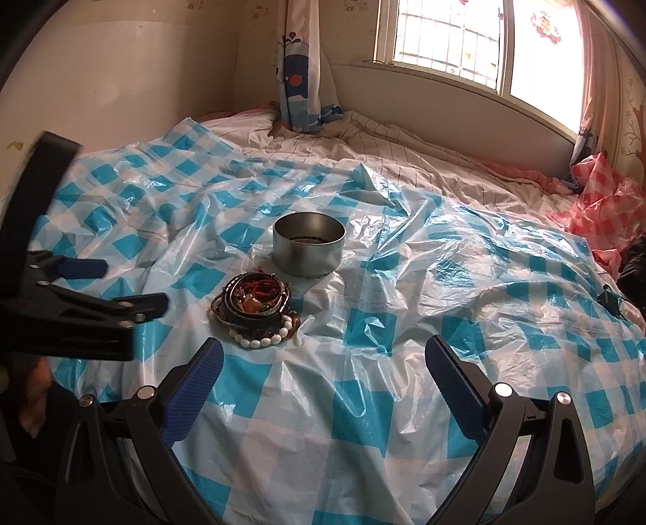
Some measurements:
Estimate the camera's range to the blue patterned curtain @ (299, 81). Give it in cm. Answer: 81.6 centimeters
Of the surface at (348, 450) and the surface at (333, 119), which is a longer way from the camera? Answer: the surface at (333, 119)
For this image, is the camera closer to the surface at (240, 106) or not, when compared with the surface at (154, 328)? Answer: no
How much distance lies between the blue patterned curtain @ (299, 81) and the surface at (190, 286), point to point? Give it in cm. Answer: 98.4 centimeters
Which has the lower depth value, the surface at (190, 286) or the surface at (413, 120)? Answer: the surface at (190, 286)
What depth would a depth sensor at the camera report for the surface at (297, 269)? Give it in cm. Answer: 31.2 centimeters
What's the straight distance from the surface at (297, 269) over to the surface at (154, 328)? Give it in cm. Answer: 18.5 centimeters
